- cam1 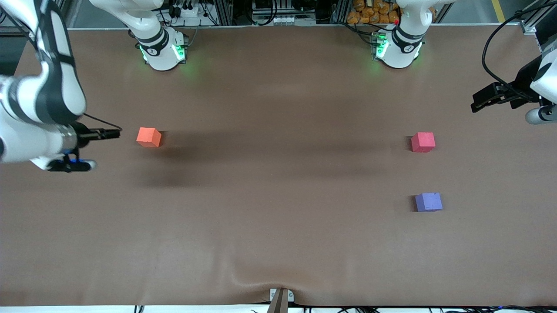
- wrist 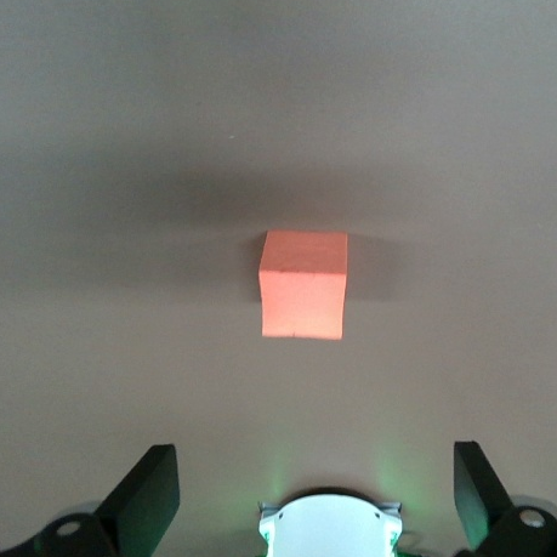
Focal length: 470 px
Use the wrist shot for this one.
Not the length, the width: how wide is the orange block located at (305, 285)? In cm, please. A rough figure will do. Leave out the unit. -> 6
